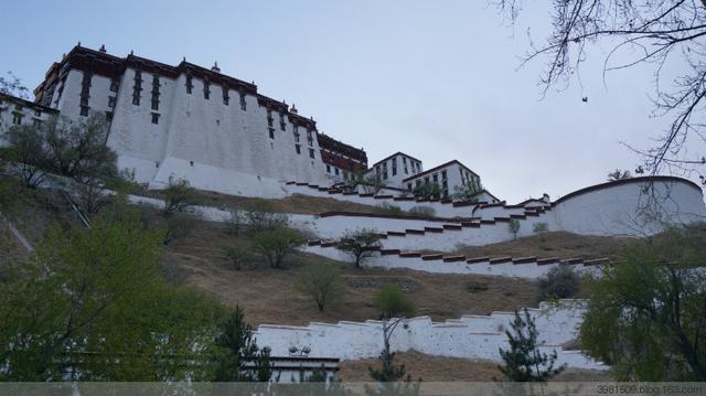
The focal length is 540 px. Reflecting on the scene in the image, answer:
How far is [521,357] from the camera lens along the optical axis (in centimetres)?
1249

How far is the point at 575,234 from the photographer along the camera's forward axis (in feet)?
127

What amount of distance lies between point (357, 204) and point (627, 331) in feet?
120

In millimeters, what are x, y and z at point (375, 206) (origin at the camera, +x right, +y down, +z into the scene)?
(1997, 779, 47938)

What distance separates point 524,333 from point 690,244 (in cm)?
774

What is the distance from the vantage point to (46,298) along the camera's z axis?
9617 millimetres

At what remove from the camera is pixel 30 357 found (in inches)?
345

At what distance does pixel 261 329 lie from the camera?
18219 mm

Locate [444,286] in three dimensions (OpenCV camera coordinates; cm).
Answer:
(476, 462, 2841)

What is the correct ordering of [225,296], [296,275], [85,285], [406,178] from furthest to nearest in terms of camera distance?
[406,178]
[296,275]
[225,296]
[85,285]

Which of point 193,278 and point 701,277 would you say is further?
point 193,278

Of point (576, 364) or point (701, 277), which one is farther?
point (576, 364)

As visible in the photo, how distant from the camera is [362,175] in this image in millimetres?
61156

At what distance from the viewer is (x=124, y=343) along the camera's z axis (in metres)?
10.1

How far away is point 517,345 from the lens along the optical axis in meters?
12.8

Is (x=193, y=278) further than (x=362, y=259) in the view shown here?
No

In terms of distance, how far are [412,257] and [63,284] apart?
79.2 ft

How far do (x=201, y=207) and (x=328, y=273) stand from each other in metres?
16.3

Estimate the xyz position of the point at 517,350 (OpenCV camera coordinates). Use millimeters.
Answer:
(4268, 3940, 14047)

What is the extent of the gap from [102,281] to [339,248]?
2299 cm

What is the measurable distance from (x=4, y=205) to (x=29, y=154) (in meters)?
23.3

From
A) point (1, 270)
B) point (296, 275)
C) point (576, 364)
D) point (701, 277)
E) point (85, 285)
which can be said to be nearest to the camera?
point (85, 285)

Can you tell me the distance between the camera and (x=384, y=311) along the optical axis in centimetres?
2214
